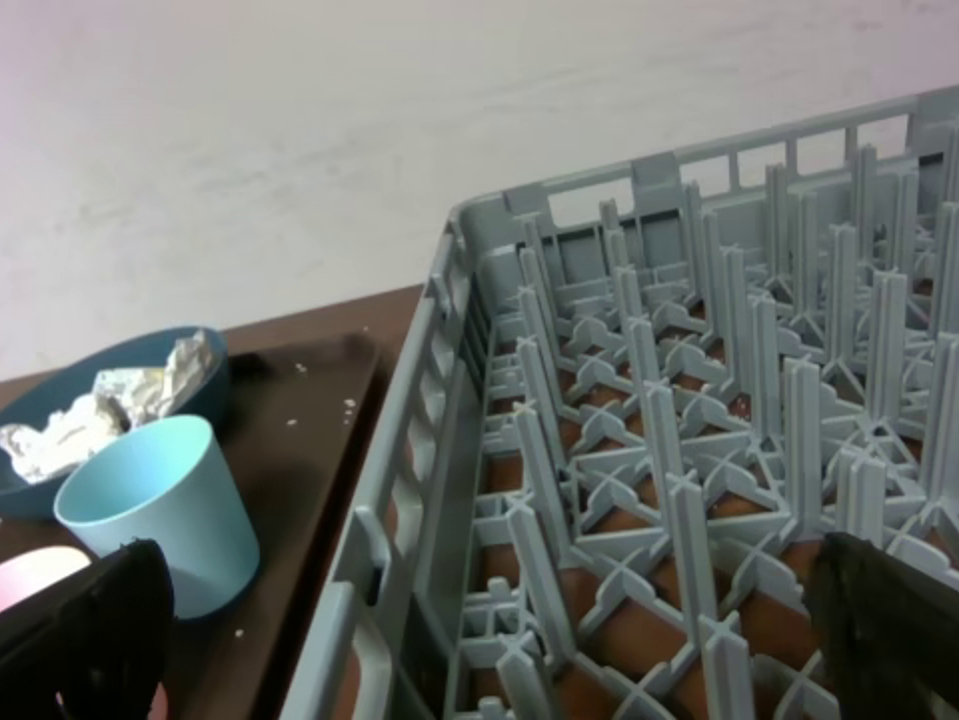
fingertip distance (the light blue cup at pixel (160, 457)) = 30.0cm
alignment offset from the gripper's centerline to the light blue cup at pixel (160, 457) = 16.9cm to the left, then 11.9cm down
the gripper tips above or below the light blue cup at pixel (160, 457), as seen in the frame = below
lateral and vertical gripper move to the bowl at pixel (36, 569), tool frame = 18.6cm to the left, then 12.2cm down
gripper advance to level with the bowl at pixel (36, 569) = 13.6cm
